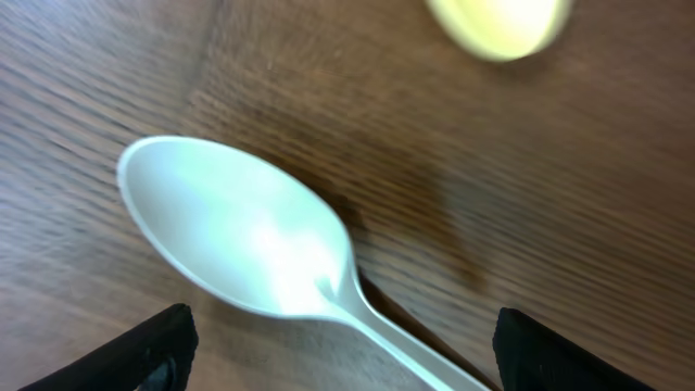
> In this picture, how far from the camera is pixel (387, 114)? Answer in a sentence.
It's roughly 9.2 centimeters from the lens.
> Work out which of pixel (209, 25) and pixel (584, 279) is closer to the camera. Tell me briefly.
Going with pixel (209, 25).
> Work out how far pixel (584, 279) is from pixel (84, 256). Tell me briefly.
Best guess: 14.8 centimeters.
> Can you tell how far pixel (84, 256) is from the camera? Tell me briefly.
Somewhere near 9.8 centimeters.
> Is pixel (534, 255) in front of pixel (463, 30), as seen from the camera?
No
